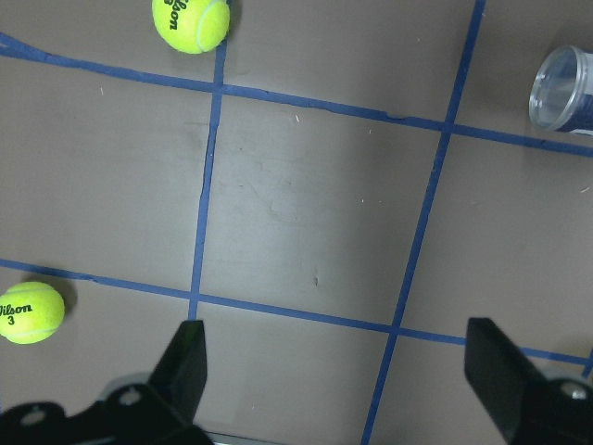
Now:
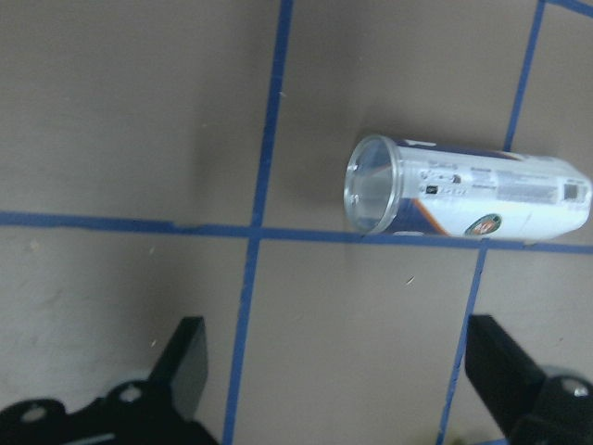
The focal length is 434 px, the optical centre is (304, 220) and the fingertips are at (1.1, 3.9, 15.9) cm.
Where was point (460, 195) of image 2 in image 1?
out of view
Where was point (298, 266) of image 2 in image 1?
[480, 160]
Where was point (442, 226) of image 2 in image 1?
out of view
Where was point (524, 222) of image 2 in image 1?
out of view
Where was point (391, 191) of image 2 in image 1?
[573, 92]
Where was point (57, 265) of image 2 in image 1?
[309, 134]
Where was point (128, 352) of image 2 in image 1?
[345, 204]
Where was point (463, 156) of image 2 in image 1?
out of view
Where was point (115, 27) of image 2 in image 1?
out of view
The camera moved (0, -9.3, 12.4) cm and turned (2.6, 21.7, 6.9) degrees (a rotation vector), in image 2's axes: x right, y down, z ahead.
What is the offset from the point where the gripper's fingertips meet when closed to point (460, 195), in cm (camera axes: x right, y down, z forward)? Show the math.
In image 1: out of view, so can't triangulate
Depth by eye ≈ 32.6 cm
Right of the camera = (x - centre x) · depth / focal length = (460 - 304) · 32.6 / 434 = 11.7 cm
Down from the camera = (y - centre y) · depth / focal length = (195 - 220) · 32.6 / 434 = -1.9 cm
Offset = (right, down, depth) - fingertips = (11.7, -1.9, 32.6) - (1.1, 3.9, 15.9) = (10.6, -5.8, 16.7) cm
Is that point where the fingertips would close? no
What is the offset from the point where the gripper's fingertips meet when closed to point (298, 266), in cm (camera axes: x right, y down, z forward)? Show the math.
In image 1: (480, 160)
Lens distortion: small
With the camera's turn undone = (480, 160) rotated by (-2.6, -21.7, -6.9) degrees = (300, 174)
Disparity in y = 174 - 266 = -92 px
Pixels from centre = 174 - 220 = -46 px
Depth = (focal length · move down - pixels from centre · move ahead) / disparity = (434 · (-9.3) - (-46) · 12.4) / (-92) = (-4036.2 - (-570.4)) / (-92) = -3465.8 / (-92) = 37.7 cm
Right of the camera = (x - centre x) · depth / focal length = (298 - 304) · 37.7 / 434 = -0.5 cm
Down from the camera = (y - centre y) · depth / focal length = (266 - 220) · 37.7 / 434 = 4.0 cm
Offset = (right, down, depth) - fingertips = (-0.5, 4.0, 37.7) - (1.1, 3.9, 15.9) = (-1.6, 0.1, 21.8) cm
Is that point where the fingertips would close? no
